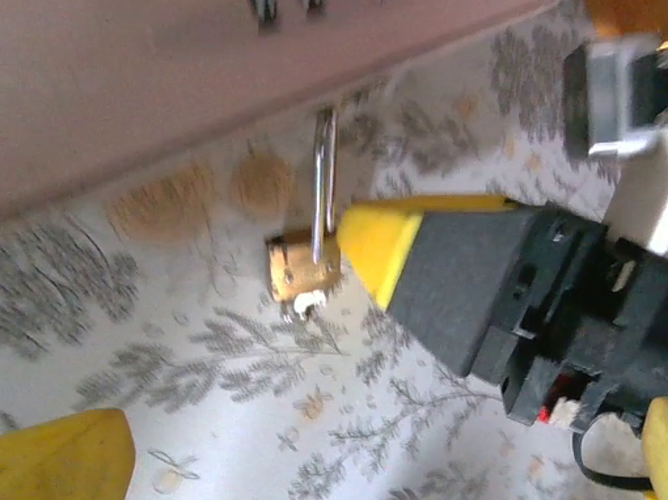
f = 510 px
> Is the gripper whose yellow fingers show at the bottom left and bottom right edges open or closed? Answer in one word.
Open
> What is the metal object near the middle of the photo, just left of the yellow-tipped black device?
A brass padlock
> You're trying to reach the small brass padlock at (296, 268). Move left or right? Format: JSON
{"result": "left"}
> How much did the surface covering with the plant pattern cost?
I can't tell what it cost from the photo.
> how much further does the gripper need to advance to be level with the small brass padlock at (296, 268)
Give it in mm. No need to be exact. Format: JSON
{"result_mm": 110}
